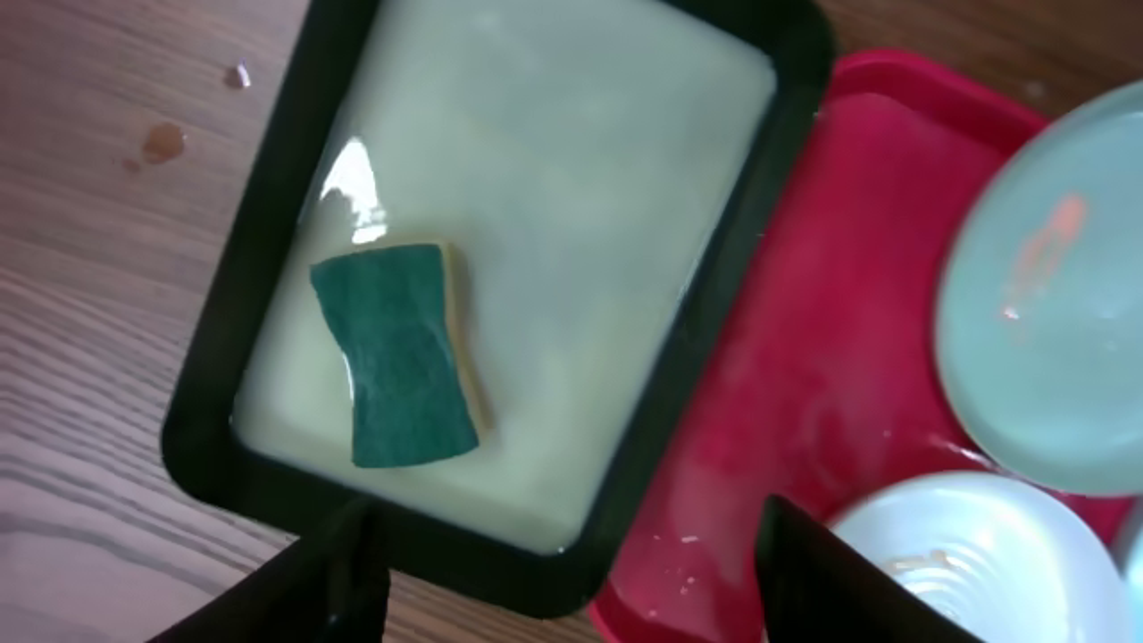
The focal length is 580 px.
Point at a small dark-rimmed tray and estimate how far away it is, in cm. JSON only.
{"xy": [250, 322], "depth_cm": 24.6}
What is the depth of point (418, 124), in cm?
25.0
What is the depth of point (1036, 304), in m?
0.27
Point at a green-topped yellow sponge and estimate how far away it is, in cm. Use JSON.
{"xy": [402, 358], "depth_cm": 23.5}
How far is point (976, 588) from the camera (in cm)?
28.3
